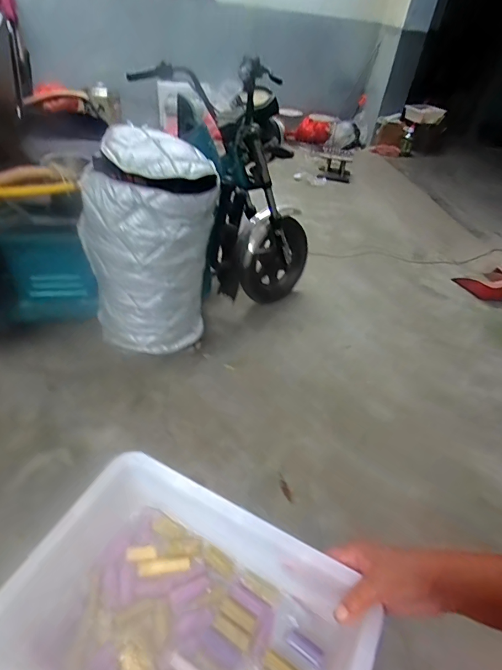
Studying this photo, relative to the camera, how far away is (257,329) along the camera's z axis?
83.42 inches

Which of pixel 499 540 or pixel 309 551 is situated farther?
pixel 499 540

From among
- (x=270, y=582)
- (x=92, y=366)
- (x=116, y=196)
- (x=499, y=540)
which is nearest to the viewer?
(x=270, y=582)

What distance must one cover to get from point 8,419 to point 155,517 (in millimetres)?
1242

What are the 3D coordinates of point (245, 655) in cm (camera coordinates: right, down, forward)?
(-0.5, 32.0, 40.0)

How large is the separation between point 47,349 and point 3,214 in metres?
0.606

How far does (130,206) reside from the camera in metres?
1.064

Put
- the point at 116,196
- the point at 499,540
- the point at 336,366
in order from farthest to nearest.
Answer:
the point at 336,366, the point at 499,540, the point at 116,196

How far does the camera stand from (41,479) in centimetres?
126.6

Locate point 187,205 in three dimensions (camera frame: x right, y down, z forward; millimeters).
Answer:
(-173, -354, 1096)

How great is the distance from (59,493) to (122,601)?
97.1 cm

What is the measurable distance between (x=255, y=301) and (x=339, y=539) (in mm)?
1214

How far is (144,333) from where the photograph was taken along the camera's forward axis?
1.388m

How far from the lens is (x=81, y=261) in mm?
1473

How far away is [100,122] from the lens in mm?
1720

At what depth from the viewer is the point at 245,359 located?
176.3 cm

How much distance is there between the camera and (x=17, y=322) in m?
1.539

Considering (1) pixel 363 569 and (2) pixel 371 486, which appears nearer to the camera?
(1) pixel 363 569

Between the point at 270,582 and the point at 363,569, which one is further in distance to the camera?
the point at 270,582

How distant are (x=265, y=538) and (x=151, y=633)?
0.490 feet

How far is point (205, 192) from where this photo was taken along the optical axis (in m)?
1.113

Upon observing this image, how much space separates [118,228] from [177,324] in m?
0.409

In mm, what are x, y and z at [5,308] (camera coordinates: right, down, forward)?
(-908, -99, 1483)
